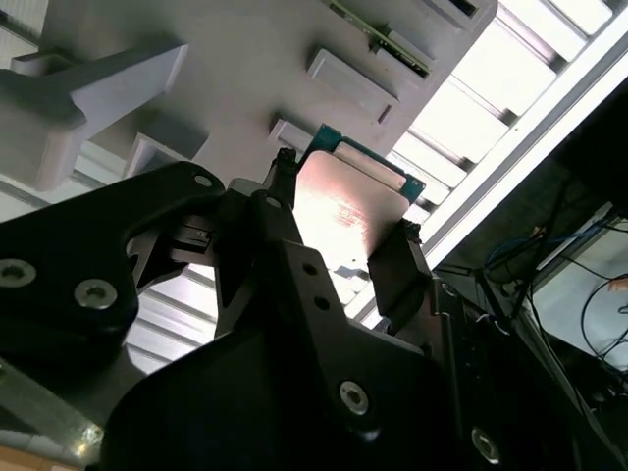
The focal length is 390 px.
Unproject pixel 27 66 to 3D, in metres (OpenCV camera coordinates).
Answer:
(-0.152, -0.090, 0.206)

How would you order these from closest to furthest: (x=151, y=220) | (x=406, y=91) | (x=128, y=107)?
(x=151, y=220) → (x=128, y=107) → (x=406, y=91)

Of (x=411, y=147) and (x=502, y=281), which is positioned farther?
(x=502, y=281)

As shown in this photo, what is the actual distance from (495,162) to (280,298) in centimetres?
24.4

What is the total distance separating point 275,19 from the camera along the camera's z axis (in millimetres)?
221

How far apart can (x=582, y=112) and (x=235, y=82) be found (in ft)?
0.738

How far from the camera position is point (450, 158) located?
273 mm

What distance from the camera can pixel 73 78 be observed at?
13.6 centimetres

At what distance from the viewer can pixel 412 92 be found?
240 millimetres

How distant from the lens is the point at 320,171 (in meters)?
0.139

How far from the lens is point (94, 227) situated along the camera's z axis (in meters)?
0.076

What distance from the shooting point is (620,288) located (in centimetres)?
124.3

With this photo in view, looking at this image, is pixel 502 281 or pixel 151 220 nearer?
pixel 151 220

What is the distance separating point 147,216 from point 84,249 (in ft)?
0.058

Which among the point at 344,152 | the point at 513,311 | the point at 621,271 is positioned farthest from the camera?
the point at 621,271

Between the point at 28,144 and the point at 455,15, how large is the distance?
0.650 feet

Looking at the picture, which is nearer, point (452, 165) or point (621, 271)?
point (452, 165)

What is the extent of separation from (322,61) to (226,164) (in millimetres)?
96

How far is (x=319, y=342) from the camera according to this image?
69 mm

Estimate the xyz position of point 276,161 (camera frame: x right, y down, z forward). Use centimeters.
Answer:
(-1.3, -2.6, 13.8)

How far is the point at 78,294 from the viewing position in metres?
0.062

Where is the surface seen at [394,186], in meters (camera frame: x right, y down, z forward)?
(0.030, -0.017, 0.143)
